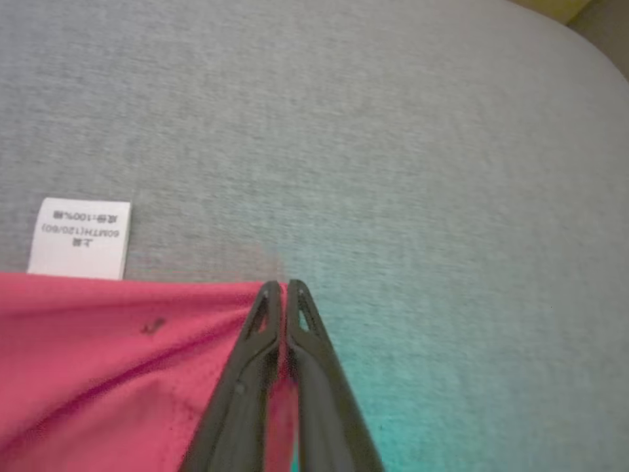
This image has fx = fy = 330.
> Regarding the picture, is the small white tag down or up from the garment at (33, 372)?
Up.
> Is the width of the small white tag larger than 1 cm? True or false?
True.
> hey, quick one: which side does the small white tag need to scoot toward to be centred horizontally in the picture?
Right.
